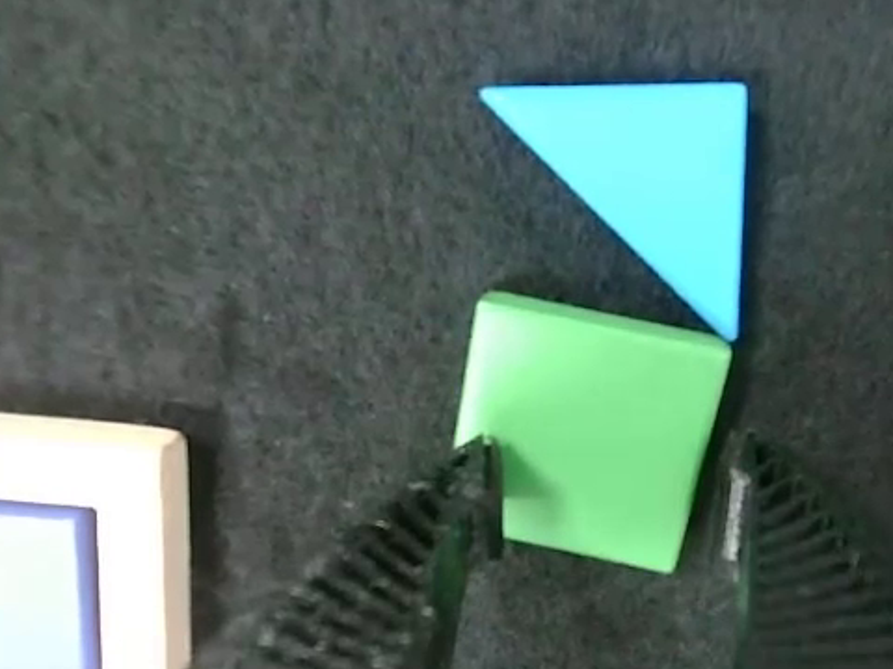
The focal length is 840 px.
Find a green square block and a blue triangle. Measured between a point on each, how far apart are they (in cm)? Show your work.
Green square block: pixel (596, 404), depth ≈ 11.8 cm
Blue triangle: pixel (653, 153), depth ≈ 11.0 cm
Difference in the image plane ≈ 3.4 cm
Depth difference = 11.8 - 11.0 = 0.8 cm
Total distance = √(difference in the image plane² + depth difference²) = √(3.4² + 0.8²) = 3.5 cm
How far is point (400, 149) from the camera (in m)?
0.118
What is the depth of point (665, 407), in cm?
11.8
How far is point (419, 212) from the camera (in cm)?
12.0
